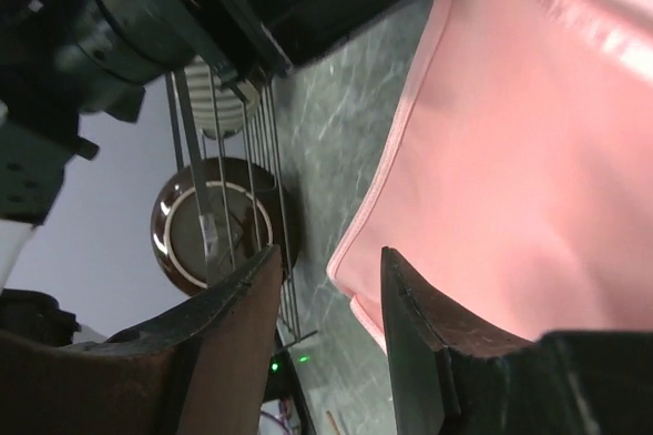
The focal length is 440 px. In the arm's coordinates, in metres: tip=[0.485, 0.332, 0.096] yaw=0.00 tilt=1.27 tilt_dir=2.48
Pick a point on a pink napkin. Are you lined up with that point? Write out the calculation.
Pink napkin: at (531, 185)
Spot straight below the gripper: (506, 232)
Error right in the image ≈ 0.012 m
Error up in the image ≈ 0.021 m
Image right, in the arm's axes = (cos(yaw), sin(yaw)) = (cos(0.00), sin(0.00)) = (1.000, 0.000)
Image up, in the arm's axes = (-sin(yaw), cos(yaw)) = (0.000, 1.000)
Move = error right × image right + error up × image up = 0.012 × (1.000, 0.000) + 0.021 × (0.000, 1.000) = (0.012, 0.021) m
Goal = tip + move = (0.485, 0.332) + (0.012, 0.021) = (0.497, 0.353) m
Length of the move = √(0.012² + 0.021²) = 0.024 m
Lined up (within 0.02 m)? 0.024 ≥ 0.02, so no
